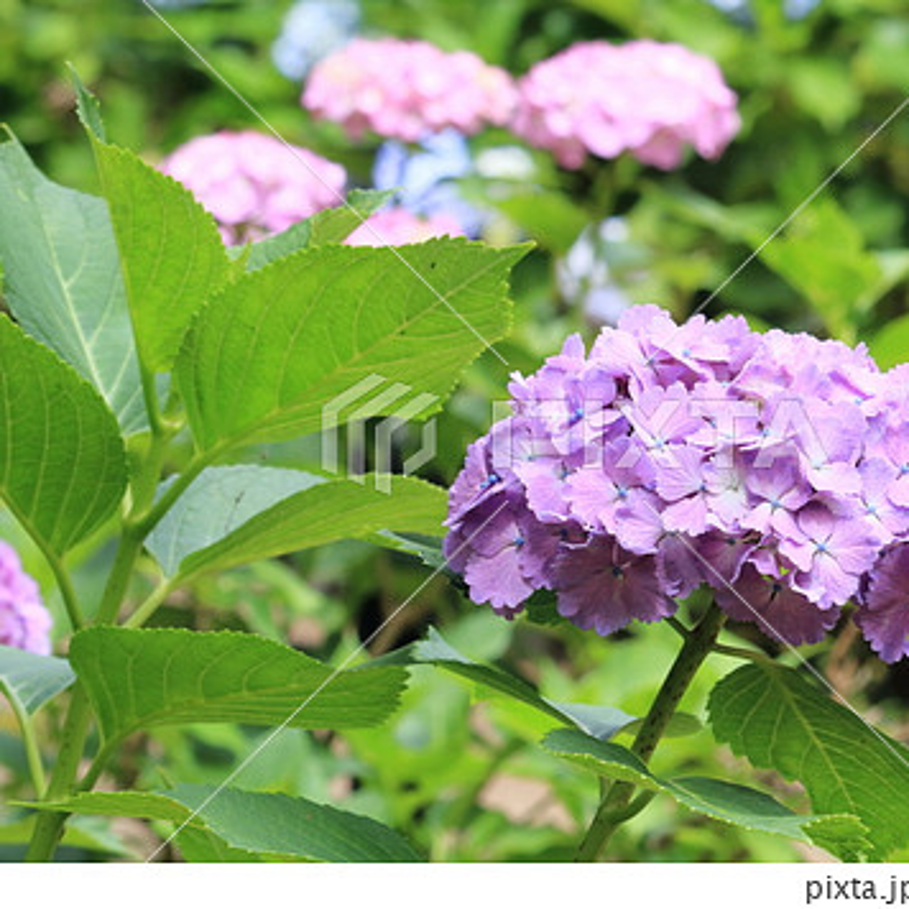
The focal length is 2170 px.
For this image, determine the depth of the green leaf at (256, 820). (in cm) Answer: 60
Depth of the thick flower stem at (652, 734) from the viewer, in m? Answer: 0.62
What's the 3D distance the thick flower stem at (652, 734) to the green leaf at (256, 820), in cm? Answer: 11
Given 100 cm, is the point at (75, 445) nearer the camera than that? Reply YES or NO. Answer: YES.
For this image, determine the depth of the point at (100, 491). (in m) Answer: 0.65
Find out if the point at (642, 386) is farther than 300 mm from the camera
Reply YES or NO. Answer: YES.
